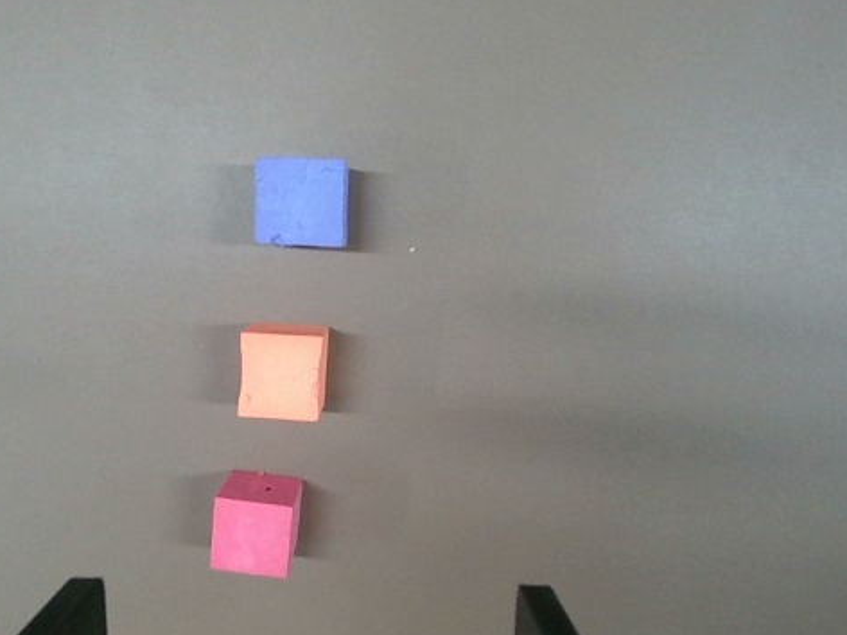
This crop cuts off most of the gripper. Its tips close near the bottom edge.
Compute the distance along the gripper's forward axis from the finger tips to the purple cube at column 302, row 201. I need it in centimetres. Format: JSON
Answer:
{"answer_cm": 32.4}
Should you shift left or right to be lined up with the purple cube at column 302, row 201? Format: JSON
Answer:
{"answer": "left"}
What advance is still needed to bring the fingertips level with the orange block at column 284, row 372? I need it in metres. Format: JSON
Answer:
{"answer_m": 0.336}
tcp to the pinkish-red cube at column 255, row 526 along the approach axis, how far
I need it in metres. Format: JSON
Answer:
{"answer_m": 0.351}
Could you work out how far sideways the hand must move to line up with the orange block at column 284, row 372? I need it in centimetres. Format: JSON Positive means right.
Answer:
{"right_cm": -4.1}
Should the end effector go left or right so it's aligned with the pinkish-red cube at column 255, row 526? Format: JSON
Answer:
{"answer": "left"}
